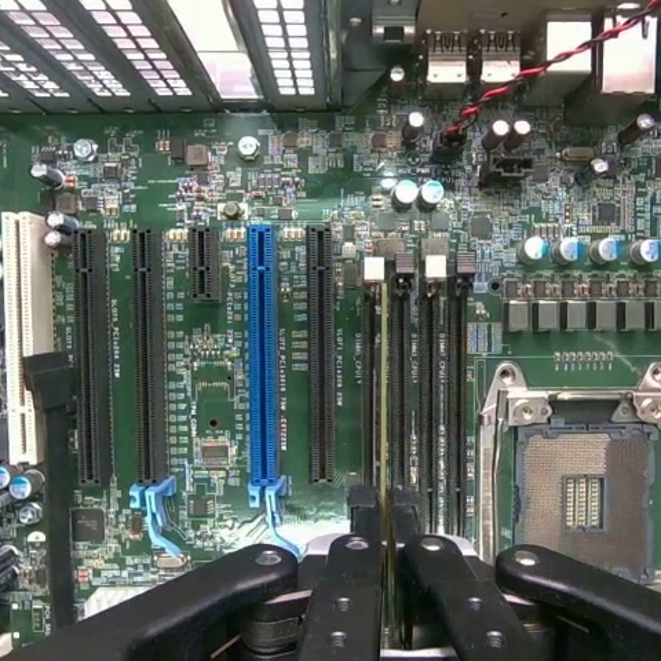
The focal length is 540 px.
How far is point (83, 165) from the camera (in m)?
0.193
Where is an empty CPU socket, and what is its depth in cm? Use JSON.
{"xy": [587, 482], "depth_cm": 19.7}
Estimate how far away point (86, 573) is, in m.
0.198
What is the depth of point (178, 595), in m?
0.087
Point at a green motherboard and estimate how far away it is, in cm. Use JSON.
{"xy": [230, 181], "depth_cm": 19.4}
